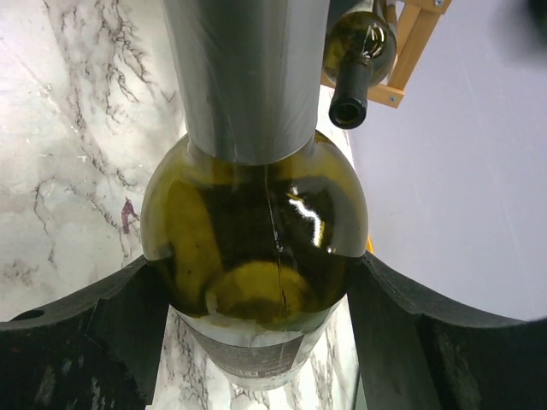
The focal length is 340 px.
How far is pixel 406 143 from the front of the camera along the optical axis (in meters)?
0.656

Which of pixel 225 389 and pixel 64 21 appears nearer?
pixel 64 21

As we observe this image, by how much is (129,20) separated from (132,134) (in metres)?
0.114

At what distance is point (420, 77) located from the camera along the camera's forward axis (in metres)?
0.654

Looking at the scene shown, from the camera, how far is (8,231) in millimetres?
191

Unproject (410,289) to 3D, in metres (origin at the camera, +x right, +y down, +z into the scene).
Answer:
(0.036, 0.022, 0.089)

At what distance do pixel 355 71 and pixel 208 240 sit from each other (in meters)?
0.252

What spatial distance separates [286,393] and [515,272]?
0.422 m

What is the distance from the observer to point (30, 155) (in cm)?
20.9

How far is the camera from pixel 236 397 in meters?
0.296

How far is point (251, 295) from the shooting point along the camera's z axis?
89 mm

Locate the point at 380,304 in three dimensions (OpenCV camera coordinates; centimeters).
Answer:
(2.9, 2.7, 9.3)

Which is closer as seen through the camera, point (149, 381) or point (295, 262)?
point (295, 262)

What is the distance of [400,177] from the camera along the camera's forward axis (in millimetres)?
655

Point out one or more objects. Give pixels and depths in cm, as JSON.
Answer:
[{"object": "dark green wine bottle", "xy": [256, 231], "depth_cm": 8.2}]

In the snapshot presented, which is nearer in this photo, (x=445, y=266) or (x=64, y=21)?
(x=64, y=21)

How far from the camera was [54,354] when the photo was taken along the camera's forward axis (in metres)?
0.063

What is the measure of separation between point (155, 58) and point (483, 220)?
55.4 centimetres
